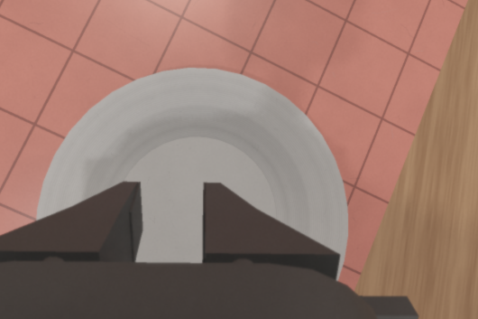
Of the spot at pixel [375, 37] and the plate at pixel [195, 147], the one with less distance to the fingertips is the plate.
